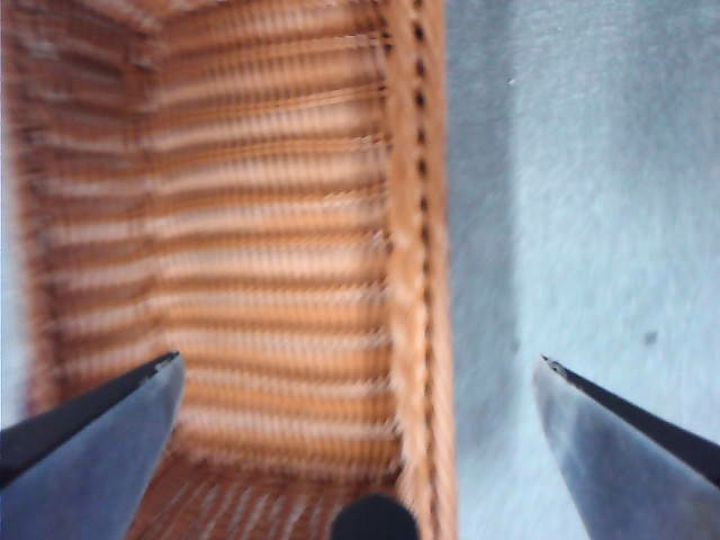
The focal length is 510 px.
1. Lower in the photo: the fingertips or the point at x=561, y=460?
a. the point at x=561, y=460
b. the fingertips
a
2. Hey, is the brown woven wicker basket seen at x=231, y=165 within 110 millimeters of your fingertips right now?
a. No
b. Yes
a
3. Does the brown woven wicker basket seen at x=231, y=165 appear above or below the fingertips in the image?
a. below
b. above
b
